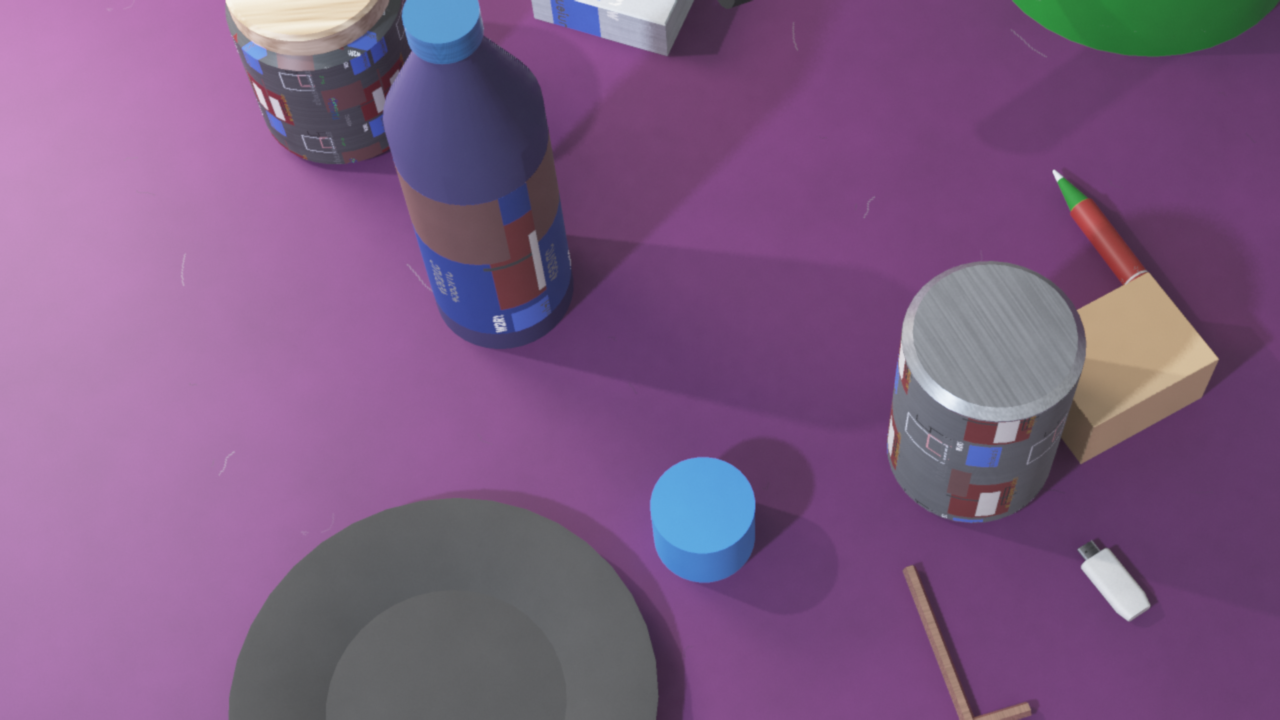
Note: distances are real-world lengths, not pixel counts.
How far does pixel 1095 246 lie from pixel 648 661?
0.969ft

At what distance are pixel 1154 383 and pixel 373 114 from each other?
38.8cm

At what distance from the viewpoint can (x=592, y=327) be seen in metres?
0.909

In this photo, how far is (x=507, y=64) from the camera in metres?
0.771

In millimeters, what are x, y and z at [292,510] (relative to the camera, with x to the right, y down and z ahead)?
(-159, 69, 872)

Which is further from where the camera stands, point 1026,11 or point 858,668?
point 1026,11

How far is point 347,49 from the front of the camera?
34.86 inches

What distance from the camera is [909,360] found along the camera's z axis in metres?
0.771

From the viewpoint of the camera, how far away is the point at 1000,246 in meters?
0.917

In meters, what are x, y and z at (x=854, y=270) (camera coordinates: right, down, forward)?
(0.103, -0.043, 0.916)

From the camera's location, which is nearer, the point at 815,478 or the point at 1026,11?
the point at 815,478

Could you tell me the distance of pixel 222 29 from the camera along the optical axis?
3.297 feet

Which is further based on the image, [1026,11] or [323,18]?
[1026,11]

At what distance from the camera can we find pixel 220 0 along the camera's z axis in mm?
1014

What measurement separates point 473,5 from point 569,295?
0.206m

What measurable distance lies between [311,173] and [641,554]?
26.7 cm

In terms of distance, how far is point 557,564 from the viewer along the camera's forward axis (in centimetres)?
83.9

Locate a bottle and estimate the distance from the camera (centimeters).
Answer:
(478, 178), 77.9 centimeters

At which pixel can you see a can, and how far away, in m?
(983, 389), 0.759 m
